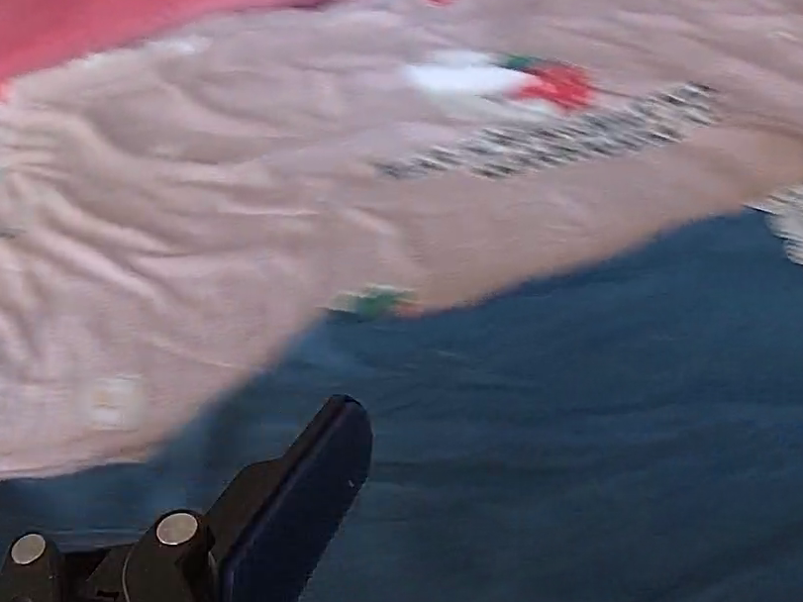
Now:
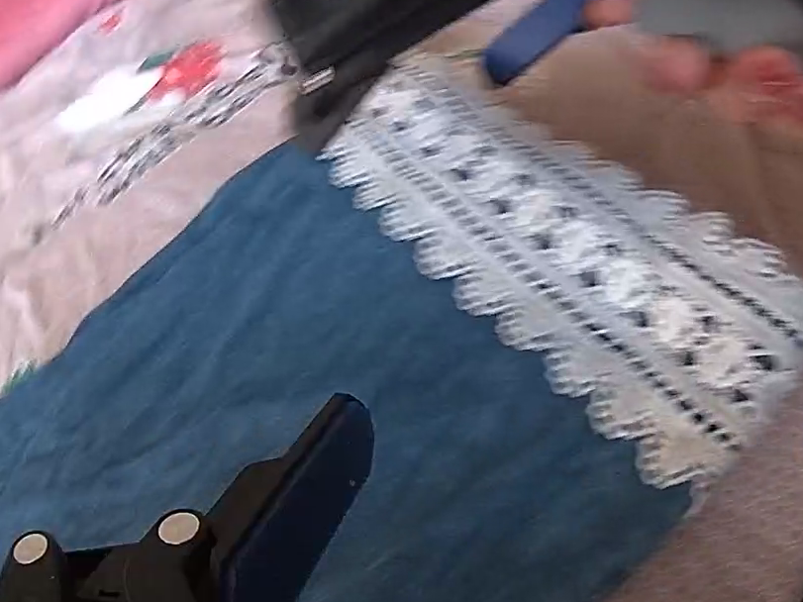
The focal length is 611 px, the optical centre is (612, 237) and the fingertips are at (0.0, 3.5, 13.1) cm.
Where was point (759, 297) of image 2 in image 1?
out of view
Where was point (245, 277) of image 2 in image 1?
[717, 306]
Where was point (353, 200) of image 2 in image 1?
out of view
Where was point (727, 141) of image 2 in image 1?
out of view
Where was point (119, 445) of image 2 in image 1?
[583, 400]
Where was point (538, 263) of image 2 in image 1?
out of view
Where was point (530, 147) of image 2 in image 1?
out of view
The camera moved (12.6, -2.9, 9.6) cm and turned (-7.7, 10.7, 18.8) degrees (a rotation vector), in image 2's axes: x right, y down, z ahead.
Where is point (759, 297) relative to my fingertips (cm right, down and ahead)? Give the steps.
Match in image 1: out of view, so can't triangulate
Depth ≈ 15.7 cm
Right of the camera = (x - centre x) · depth / focal length = (759 - 612) · 15.7 / 611 = 3.8 cm
Down from the camera = (y - centre y) · depth / focal length = (297 - 237) · 15.7 / 611 = 1.5 cm
Offset = (right, down, depth) - fingertips = (3.8, 1.5, 15.7) - (0.0, 3.5, 13.1) = (3.8, -2.0, 2.6) cm
Between the fingers? no
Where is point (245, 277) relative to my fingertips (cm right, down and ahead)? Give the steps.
Match in image 1: (717, 306)
Lens distortion: too large to triangulate
Depth ≈ 18.6 cm
Right of the camera ≈ -12.9 cm
Down from the camera ≈ 1.4 cm
Offset = (right, down, depth) - fingertips = (-12.9, 1.4, 18.6) - (0.0, 3.5, 13.1) = (-12.9, -2.1, 5.5) cm
Between the fingers? no
